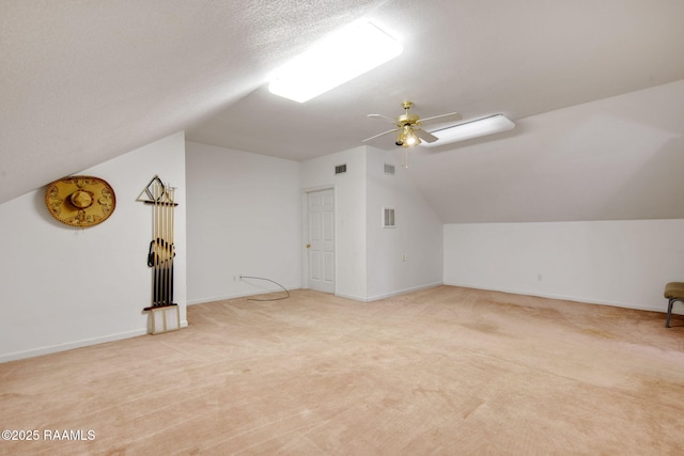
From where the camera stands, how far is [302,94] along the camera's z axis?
3.02m

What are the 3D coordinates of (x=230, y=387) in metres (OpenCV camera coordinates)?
(-0.88, 1.25, 2.44)

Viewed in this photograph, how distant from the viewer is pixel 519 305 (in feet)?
16.7

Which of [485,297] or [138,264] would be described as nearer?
[138,264]

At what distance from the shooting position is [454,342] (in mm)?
3412

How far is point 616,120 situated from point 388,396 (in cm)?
406

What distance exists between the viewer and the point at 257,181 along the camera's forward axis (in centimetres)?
589

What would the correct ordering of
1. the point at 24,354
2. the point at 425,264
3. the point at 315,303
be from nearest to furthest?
1. the point at 24,354
2. the point at 315,303
3. the point at 425,264

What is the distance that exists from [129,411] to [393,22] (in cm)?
322

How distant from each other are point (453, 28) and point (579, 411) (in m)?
2.80

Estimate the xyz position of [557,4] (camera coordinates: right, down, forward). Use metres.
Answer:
(1.38, -1.43, 1.98)

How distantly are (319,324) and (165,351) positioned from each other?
1.75 meters

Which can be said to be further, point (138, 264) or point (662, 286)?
point (662, 286)

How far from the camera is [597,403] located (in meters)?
2.21

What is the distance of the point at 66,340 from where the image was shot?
3229 millimetres

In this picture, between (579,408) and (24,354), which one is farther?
(24,354)

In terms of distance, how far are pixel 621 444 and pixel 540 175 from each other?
396 centimetres

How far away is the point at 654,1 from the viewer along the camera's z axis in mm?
1979

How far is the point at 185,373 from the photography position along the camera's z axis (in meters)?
2.68

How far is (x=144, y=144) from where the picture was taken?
3.64 m

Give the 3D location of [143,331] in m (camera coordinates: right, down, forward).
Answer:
(-2.36, 1.23, 3.68)

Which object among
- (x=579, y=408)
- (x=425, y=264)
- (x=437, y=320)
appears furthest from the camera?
(x=425, y=264)

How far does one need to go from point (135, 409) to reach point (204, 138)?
3908 millimetres
